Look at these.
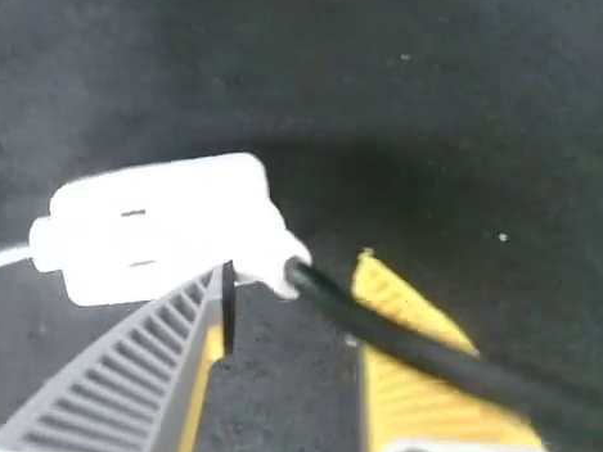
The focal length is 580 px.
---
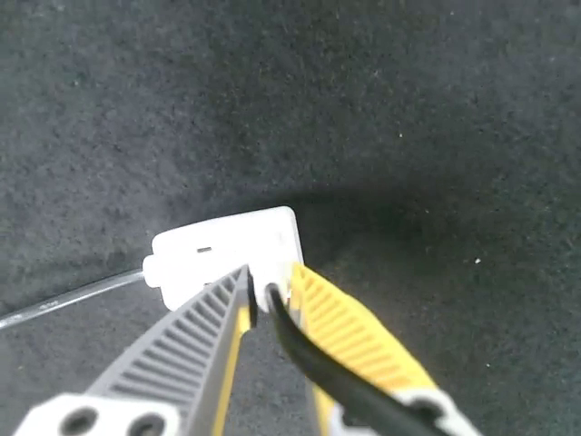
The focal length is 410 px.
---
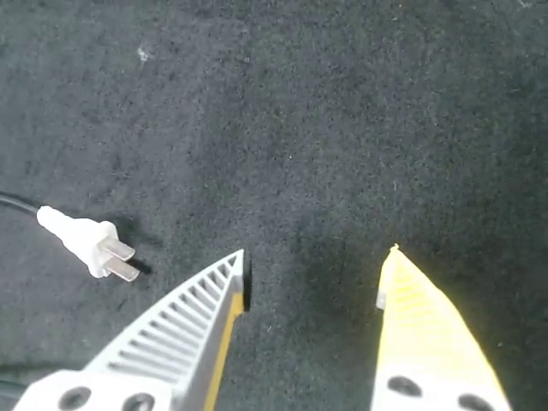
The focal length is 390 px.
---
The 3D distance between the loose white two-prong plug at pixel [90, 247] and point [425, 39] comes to 16.6 cm.
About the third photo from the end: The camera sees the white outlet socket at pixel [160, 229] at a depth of 13.2 cm.
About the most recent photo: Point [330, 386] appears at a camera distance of 15.5 cm.
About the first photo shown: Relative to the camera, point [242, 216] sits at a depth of 13.3 cm.
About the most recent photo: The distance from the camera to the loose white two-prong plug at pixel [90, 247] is 15.7 cm.
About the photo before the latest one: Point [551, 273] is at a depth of 14.8 cm.
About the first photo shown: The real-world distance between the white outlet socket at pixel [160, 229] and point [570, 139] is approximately 10.4 cm.
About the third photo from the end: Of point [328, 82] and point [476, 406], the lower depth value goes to point [476, 406].
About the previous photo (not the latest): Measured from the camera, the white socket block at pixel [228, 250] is 13.7 cm away.
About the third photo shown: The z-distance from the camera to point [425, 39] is 16.9 cm.
